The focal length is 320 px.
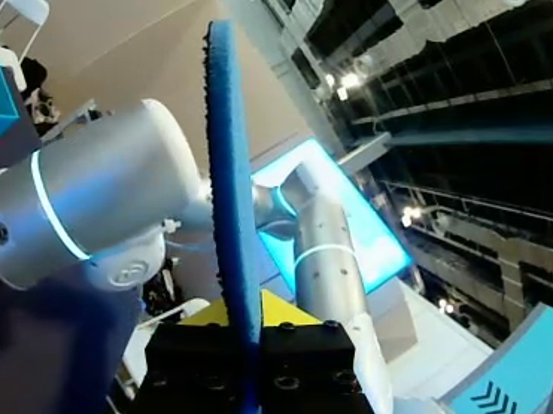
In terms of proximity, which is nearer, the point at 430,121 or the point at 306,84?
the point at 430,121

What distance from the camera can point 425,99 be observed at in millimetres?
6065

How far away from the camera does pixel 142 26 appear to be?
2183mm

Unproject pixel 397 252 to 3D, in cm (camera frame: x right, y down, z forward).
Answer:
(66.5, 26.1, 164.3)

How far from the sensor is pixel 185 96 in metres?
2.239

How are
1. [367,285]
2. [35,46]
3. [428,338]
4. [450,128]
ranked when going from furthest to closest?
[450,128]
[428,338]
[35,46]
[367,285]

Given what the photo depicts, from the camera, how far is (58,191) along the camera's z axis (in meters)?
0.176

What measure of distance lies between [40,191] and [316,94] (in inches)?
349.05

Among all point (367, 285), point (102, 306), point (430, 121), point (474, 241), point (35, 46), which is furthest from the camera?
point (474, 241)

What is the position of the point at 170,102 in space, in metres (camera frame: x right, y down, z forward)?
(-0.813, -0.800, 2.232)

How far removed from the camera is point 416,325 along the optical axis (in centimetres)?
293.7

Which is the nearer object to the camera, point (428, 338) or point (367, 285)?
point (367, 285)

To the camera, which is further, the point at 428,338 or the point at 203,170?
the point at 428,338

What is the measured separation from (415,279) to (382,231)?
7.869 m

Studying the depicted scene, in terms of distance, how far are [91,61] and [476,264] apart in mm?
9276

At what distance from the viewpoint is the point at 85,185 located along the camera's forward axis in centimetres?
18.4

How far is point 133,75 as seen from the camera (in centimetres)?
221.5

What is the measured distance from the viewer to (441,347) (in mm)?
2528

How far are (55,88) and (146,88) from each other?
3.132ft

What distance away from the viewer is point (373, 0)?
4.967 m

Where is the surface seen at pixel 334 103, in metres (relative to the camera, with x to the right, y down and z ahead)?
(1.669, -2.874, 8.427)

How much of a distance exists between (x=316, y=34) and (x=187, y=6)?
5997 millimetres

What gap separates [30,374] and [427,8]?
224.29 inches
